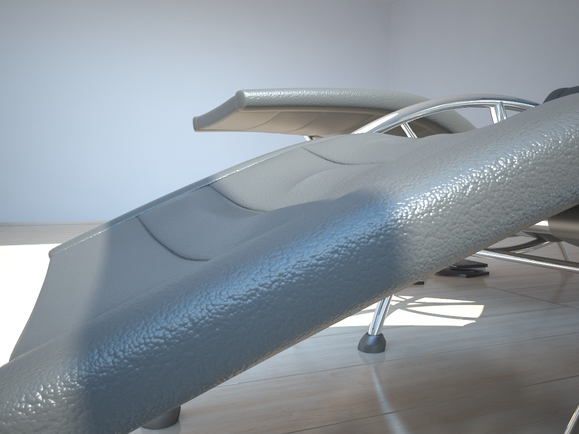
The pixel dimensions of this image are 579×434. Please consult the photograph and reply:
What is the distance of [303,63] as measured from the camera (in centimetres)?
646

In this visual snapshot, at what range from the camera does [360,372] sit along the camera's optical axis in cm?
120

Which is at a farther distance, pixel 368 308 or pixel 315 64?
pixel 315 64

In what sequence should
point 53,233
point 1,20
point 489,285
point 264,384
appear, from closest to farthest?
point 264,384 → point 489,285 → point 53,233 → point 1,20

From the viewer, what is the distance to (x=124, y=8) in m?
5.60

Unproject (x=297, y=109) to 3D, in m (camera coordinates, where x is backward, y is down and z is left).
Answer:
(-1.33, -0.28, -0.02)

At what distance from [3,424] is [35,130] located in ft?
19.0

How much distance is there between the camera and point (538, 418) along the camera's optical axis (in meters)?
0.97

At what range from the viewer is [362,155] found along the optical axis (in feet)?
2.39

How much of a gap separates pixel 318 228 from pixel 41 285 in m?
2.25

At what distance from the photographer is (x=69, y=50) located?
541 centimetres

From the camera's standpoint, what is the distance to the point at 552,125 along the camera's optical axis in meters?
0.32

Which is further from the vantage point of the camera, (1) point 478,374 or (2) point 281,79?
(2) point 281,79

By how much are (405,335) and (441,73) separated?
514 cm

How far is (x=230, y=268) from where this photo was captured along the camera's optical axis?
10.7 inches

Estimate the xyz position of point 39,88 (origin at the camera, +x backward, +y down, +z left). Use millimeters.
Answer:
(-5322, -1365, 2655)

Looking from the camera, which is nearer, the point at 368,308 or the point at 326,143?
the point at 326,143

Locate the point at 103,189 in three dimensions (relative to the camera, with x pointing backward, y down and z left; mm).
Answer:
(-5630, -308, 2086)

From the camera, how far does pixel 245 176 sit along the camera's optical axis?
30.8 inches

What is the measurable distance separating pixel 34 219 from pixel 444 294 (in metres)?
4.74

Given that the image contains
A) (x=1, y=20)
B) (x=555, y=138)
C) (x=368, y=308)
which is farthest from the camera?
(x=1, y=20)

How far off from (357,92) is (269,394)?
804mm

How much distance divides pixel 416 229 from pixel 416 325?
141cm
